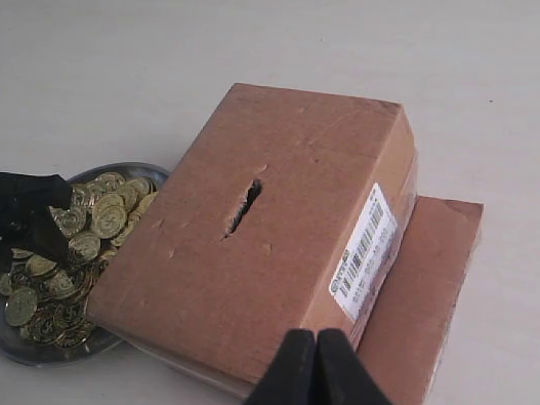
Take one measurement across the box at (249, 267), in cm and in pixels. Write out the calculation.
True size: about 19.5 cm
Edge pixels: (197, 373), (335, 96)
Apparent size = sqrt((335 - 197)^2 + (373 - 96)^2) = 309 px
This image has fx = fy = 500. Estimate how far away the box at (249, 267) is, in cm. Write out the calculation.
Depth = focal length * true size / apparent size = 500 * 19.5 / 309 = 31.6 cm
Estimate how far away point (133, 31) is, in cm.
65.7
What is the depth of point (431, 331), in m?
0.342
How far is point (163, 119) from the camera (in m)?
0.545
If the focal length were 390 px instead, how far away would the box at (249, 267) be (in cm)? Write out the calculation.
Depth = focal length * true size / apparent size = 390 * 19.5 / 309 = 24.6 cm
